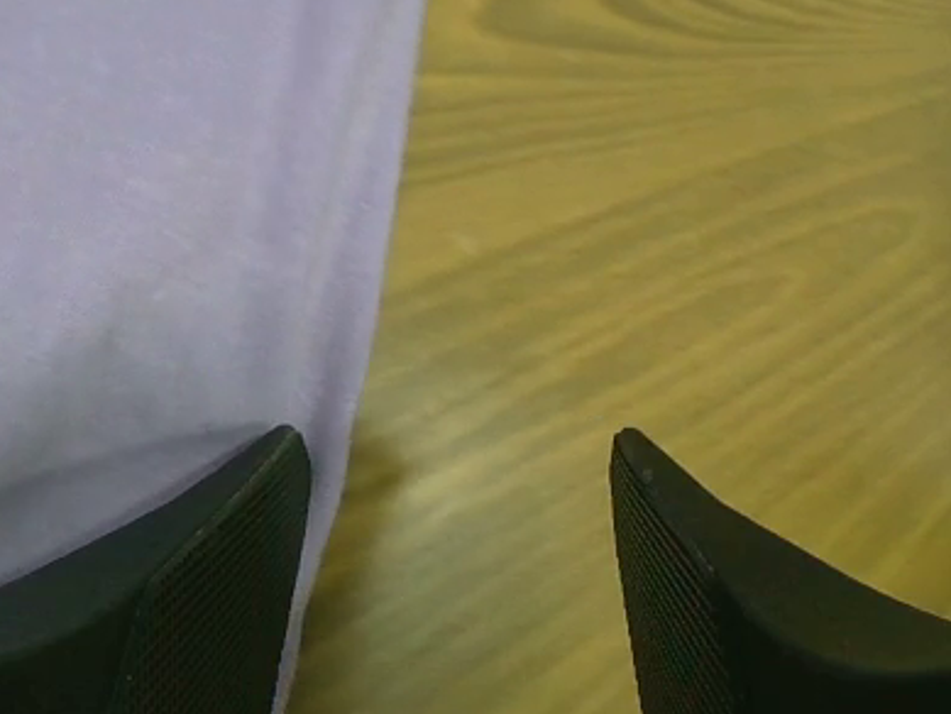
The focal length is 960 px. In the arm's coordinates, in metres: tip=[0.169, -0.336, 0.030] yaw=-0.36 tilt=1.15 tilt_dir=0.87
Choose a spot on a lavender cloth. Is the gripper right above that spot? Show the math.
Lavender cloth: pixel (64, 3)
Where the gripper would land: (387, 458)
Offset right in the picture ≈ -0.057 m
Offset up in the picture ≈ 0.064 m
Picture right, in the arm's axes = (cos(yaw), sin(yaw)) = (cos(-0.36), sin(-0.36)) = (0.936, -0.352)
Picture up, in the arm's axes = (-sin(yaw), cos(yaw)) = (0.352, 0.936)
Move = offset right × picture right + offset up × picture up = -0.057 × (0.936, -0.352) + 0.064 × (0.352, 0.936) = (-0.031, 0.080) m
New position = tip + move = (0.169, -0.336) + (-0.031, 0.080) = (0.138, -0.256) m
Length of the move = √((-0.031)² + 0.080²) = 0.086 m
Lined up (within 0.02 m)? 0.086 ≥ 0.02, so no
